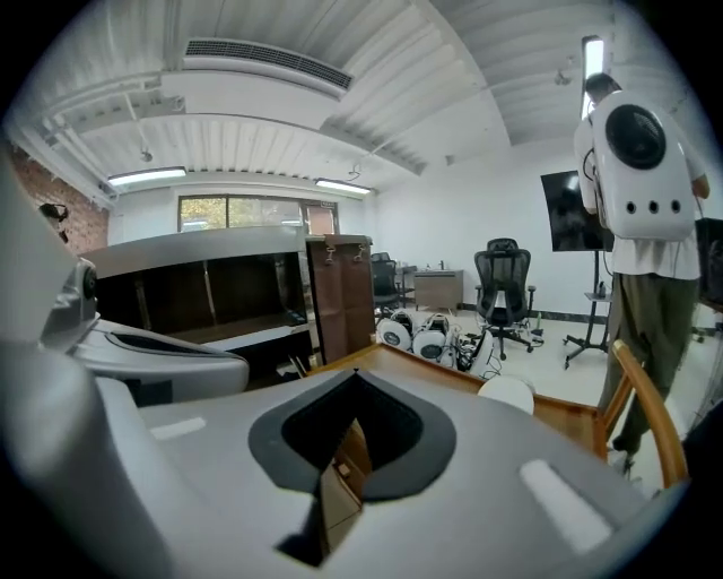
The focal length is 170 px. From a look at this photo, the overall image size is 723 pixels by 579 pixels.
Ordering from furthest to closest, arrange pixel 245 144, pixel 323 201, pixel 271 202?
pixel 323 201 → pixel 271 202 → pixel 245 144

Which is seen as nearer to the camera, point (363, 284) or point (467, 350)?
point (363, 284)

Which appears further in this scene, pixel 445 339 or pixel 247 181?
pixel 247 181

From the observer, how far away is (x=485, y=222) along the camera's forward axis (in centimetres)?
234.0

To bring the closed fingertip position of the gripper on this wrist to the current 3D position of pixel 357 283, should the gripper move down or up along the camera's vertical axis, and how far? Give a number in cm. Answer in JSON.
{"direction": "up", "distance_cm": 6.3}

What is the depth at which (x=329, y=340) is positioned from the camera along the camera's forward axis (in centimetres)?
61.6

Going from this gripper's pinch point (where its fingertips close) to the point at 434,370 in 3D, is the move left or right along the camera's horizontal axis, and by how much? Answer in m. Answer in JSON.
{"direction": "right", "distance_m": 0.214}

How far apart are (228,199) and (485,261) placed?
422.6 cm

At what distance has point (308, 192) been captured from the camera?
3.489m

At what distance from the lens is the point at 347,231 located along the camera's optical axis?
413.5cm

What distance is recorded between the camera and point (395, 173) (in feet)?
10.424

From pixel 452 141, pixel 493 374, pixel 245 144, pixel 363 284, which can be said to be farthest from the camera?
pixel 452 141

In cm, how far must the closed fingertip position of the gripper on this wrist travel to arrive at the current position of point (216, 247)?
46.4

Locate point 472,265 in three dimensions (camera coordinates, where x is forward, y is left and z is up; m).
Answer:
(2.599, -1.955, 0.355)

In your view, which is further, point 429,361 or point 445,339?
point 445,339

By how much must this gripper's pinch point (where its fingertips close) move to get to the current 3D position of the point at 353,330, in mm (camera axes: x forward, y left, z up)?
(571, 16, -129)

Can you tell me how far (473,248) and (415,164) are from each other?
2.041m

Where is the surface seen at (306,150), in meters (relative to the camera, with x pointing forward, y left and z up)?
(2.288, 0.843, 2.191)

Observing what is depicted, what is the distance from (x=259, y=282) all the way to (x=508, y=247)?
6.155 feet

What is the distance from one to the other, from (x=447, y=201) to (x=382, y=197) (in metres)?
1.693

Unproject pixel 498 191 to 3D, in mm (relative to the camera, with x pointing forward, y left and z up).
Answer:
(2082, -2254, 1516)

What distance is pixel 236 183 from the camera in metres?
2.503

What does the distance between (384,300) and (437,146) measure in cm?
278.8

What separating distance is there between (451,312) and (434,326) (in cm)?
140.6

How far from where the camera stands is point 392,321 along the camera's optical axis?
1.663 m

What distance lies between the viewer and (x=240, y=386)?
0.285ft

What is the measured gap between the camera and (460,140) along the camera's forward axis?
204.3cm
